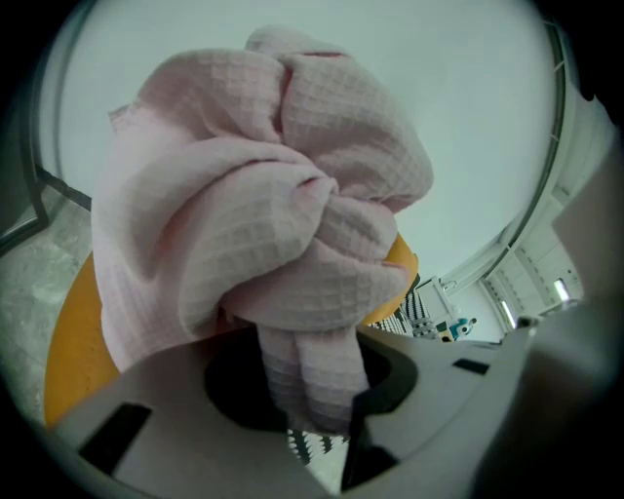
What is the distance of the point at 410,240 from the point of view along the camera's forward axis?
2.240 ft

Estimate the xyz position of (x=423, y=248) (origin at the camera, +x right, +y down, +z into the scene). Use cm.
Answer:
(68.2, -1.4, 77.5)

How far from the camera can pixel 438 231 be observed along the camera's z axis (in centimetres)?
68.5

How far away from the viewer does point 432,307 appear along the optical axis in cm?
119.3

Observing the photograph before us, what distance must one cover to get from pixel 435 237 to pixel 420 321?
668mm

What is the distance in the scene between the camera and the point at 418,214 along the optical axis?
559 millimetres

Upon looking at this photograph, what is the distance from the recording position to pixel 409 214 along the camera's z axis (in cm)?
54.9

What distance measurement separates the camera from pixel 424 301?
1.259 m

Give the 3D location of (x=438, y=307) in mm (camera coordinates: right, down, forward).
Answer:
(1265, 575, 1154)

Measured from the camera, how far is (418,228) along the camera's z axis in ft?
2.061

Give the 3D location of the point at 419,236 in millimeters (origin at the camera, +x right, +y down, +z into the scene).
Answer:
(571, -75, 679)

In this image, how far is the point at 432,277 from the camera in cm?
124.1

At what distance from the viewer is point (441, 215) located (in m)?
0.595
